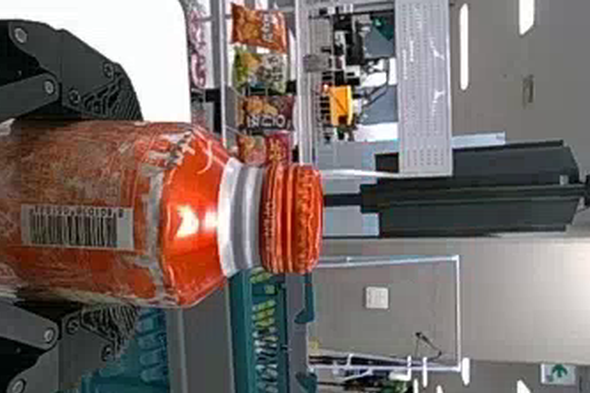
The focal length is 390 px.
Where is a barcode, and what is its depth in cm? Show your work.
Position in the image: (57, 225)
Opposite edges: (77, 246), (78, 207)
Size in pixels = √((78 − 77)² + (246 − 207)²) = 39 px
True size ≈ 1.2 cm
Distance from the camera = focal length × true size ÷ size in pixels = 390 × 1.2 ÷ 39 = 12.0 cm
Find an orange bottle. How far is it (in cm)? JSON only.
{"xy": [117, 211], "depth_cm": 11.4}
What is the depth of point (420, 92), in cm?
143.7
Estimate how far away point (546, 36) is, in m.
3.467
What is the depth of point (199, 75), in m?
1.535
